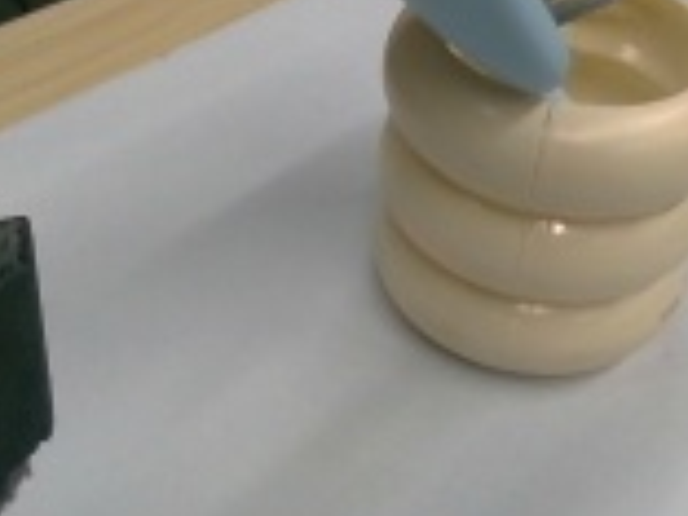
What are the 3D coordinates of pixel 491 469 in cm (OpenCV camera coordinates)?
(4.3, 6.0, 27.5)

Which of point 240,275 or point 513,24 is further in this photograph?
point 240,275

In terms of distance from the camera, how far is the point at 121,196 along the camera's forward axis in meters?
0.35

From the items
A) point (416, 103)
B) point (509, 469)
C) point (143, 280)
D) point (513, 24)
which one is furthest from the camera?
point (143, 280)

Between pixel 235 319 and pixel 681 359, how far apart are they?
14.4cm

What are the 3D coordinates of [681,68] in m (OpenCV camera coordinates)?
(0.101, -0.057, 0.276)

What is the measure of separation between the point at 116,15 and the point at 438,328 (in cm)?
27.4

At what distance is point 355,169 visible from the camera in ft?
1.20

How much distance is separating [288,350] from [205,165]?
94 mm

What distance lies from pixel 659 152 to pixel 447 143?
54mm

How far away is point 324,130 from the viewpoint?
38.2cm

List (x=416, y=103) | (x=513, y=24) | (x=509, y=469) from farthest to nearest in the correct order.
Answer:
(x=509, y=469) → (x=416, y=103) → (x=513, y=24)

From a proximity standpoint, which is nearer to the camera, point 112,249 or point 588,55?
point 588,55

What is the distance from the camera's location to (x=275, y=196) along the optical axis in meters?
0.35

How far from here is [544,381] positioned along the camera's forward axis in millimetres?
296

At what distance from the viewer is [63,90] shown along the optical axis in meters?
0.43

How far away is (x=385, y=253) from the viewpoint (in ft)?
0.99

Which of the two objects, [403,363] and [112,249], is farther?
[112,249]

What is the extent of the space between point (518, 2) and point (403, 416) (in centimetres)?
13.8

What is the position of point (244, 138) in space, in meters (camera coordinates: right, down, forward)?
(-0.038, -0.047, 0.377)

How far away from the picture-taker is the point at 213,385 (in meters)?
0.29

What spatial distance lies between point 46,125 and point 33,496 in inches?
6.40

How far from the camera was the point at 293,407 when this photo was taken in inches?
11.37
